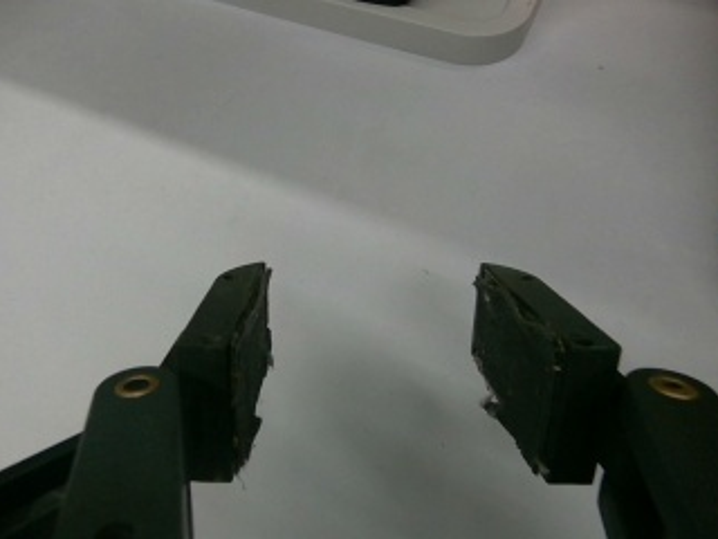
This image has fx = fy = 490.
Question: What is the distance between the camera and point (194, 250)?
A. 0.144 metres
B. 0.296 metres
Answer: A

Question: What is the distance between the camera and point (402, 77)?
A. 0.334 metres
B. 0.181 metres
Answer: B

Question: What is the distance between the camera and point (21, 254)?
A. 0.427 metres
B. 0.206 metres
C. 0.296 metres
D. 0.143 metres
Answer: D

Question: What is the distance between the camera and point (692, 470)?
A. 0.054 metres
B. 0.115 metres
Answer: A

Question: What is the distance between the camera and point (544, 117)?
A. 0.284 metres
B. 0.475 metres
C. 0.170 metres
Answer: C

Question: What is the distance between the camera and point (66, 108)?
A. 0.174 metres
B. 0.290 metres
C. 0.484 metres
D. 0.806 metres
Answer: A

